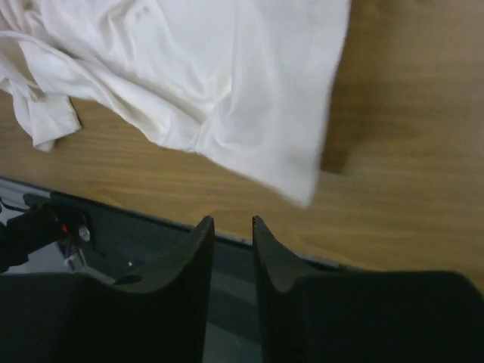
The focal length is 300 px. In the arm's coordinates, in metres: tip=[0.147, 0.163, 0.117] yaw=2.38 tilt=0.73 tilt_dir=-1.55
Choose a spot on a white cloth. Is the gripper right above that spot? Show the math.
White cloth: pixel (222, 79)
Spot straight below the gripper: (303, 169)
Error right in the image ≈ -0.075 m
Error up in the image ≈ 0.063 m
Image right, in the arm's axes = (cos(yaw), sin(yaw)) = (cos(2.38), sin(2.38)) = (-0.724, 0.690)
Image up, in the arm's axes = (-sin(yaw), cos(yaw)) = (-0.690, -0.724)
Move = error right × image right + error up × image up = -0.075 × (-0.724, 0.690) + 0.063 × (-0.690, -0.724) = (0.011, -0.097) m
Goal = tip + move = (0.147, 0.163) + (0.011, -0.097) = (0.158, 0.066) m
Distance to move = √(0.011² + (-0.097)²) = 0.098 m
Lined up (within 0.02 m)? 0.098 ≥ 0.02, so no
